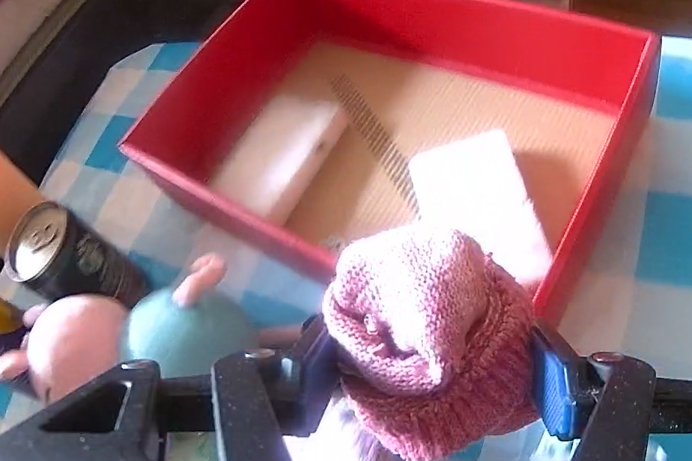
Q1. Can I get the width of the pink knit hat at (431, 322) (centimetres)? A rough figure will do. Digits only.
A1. 4

